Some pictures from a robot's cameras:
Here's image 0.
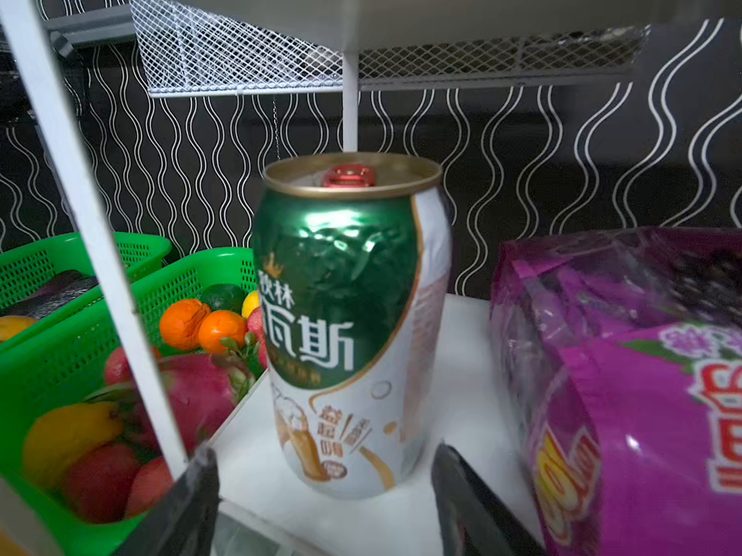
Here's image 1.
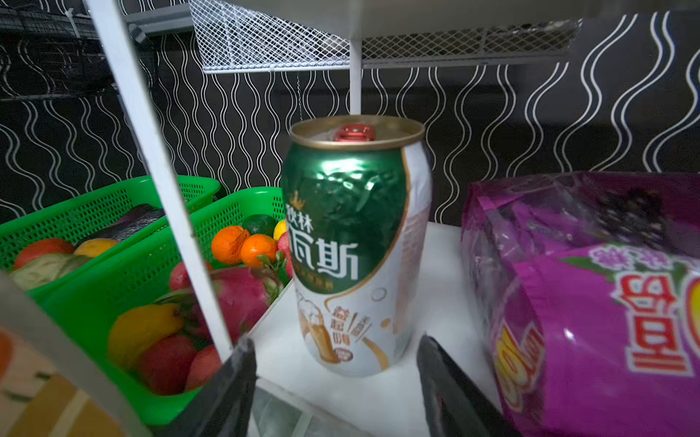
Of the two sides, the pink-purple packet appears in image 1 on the right.
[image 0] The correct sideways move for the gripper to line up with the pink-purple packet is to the right.
